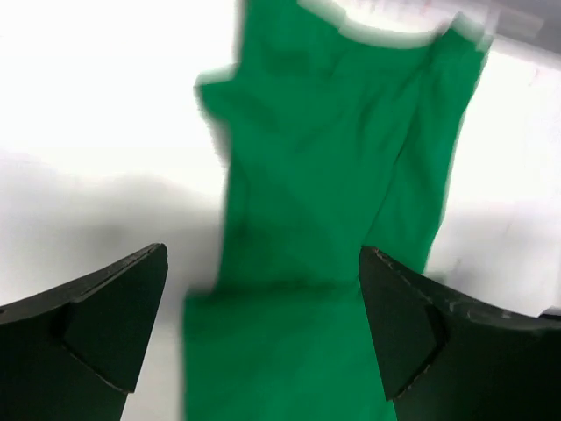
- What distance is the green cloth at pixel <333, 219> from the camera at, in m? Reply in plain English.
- From where the picture was taken, the green cloth at pixel <333, 219> is about 0.270 m away.
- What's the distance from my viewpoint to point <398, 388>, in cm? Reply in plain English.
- Point <398, 388> sits 10.2 cm from the camera.
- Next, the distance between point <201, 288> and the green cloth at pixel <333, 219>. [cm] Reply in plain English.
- Measured in 3D, the distance from point <201, 288> to the green cloth at pixel <333, 219> is 11.3 cm.
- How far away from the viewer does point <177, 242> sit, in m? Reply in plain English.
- Point <177, 242> lies at roughly 0.241 m from the camera.
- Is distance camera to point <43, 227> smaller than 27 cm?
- yes
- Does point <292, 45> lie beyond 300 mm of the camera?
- no
